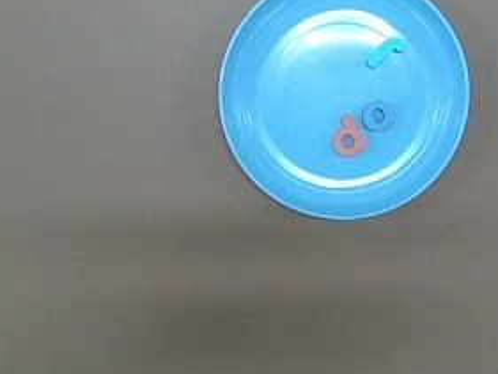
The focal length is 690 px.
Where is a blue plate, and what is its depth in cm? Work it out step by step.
Position in the image: (342, 77)
Edges: (218, 93), (468, 93)
Size in the image = 468 - 218 = 250 px
Real size ≈ 19.8 cm
Depth = focal length * real size / size in the image = 690 * 19.8 / 250 = 54.6 cm
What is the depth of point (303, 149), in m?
0.564
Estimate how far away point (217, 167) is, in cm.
57.0
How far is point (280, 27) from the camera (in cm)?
54.9
